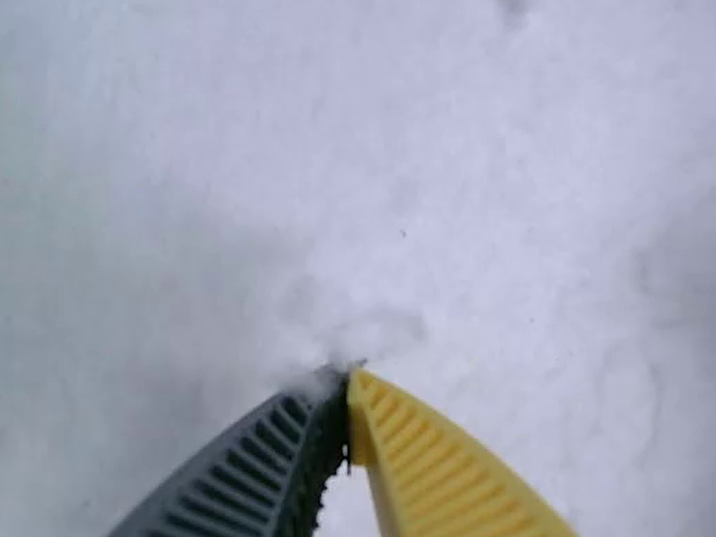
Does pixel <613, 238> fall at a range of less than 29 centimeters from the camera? Yes
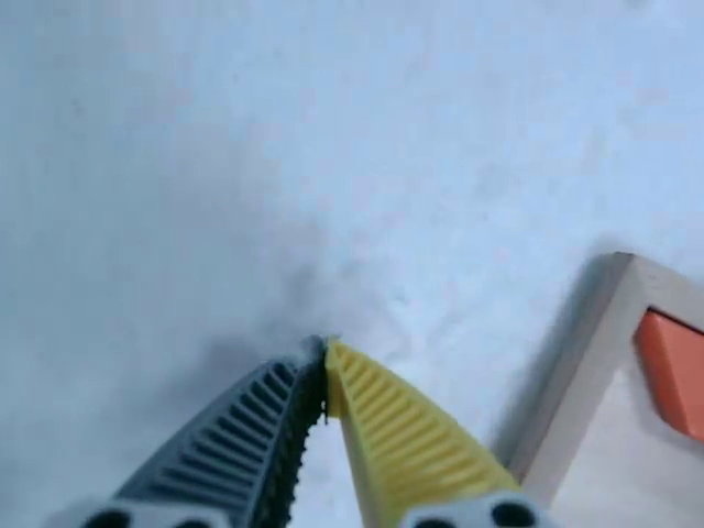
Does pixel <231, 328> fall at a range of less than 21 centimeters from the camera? Yes
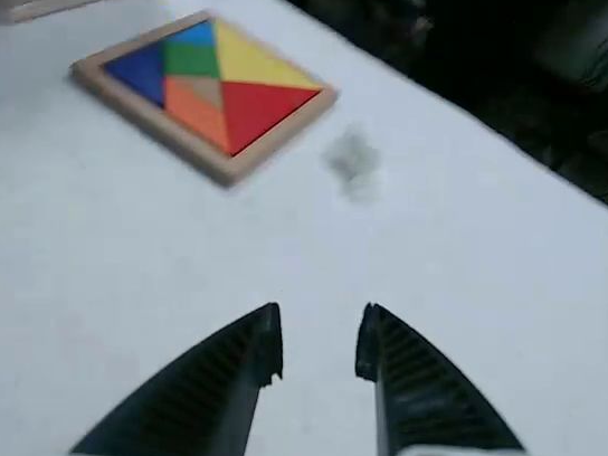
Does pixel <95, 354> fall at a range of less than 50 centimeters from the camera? Yes
